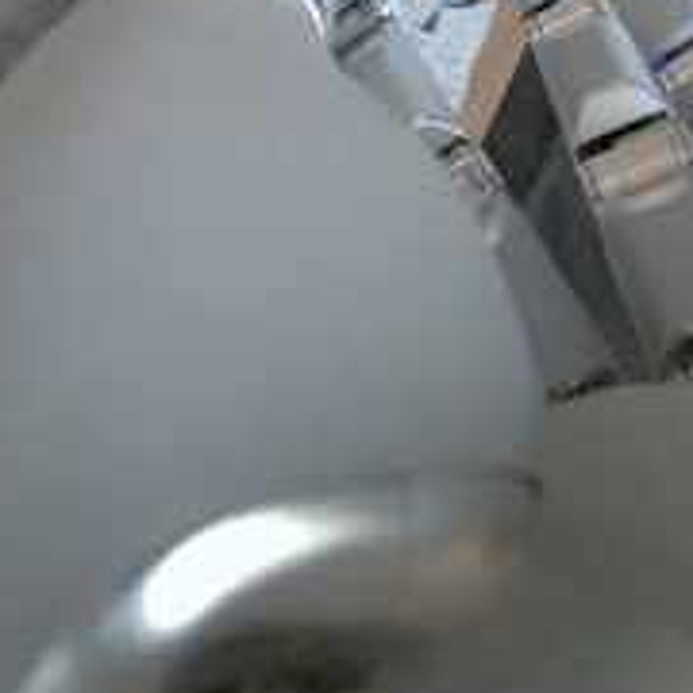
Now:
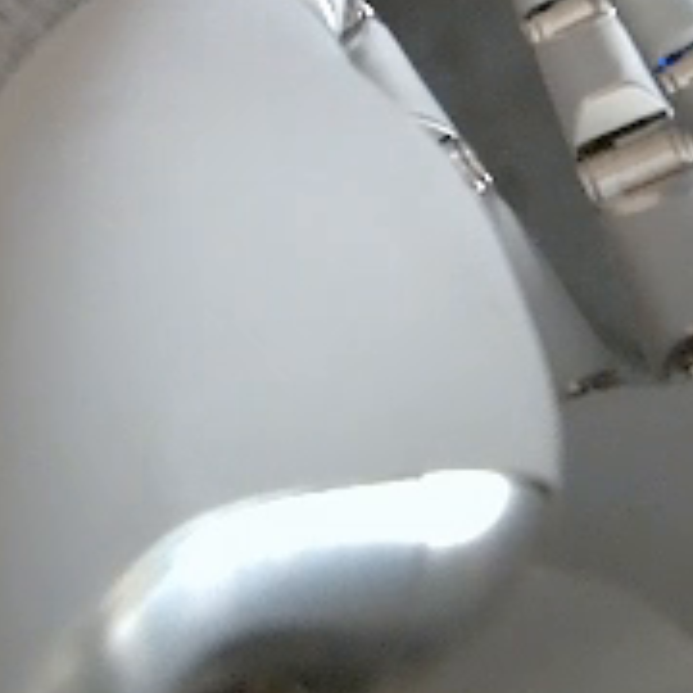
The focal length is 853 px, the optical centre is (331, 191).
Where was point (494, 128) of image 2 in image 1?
out of view
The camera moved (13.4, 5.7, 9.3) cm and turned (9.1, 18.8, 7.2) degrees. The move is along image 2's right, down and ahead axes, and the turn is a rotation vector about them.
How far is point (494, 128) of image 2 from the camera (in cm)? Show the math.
Match in image 1: out of view, so can't triangulate
Depth ≈ 50.3 cm
